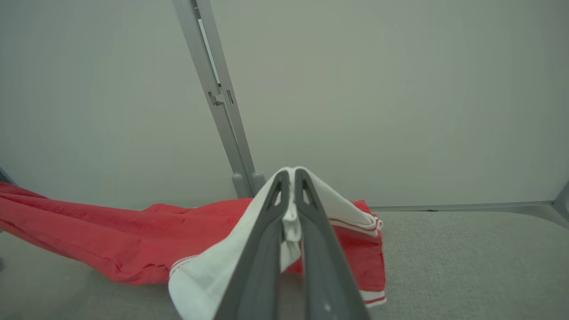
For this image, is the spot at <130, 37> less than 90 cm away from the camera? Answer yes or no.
yes
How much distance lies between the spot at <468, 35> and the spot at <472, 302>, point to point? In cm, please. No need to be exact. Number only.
49
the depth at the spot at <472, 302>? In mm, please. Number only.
220
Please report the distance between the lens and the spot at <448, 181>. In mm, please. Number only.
624
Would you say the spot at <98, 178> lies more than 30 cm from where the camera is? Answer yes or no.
yes
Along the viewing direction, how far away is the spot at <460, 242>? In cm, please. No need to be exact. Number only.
28
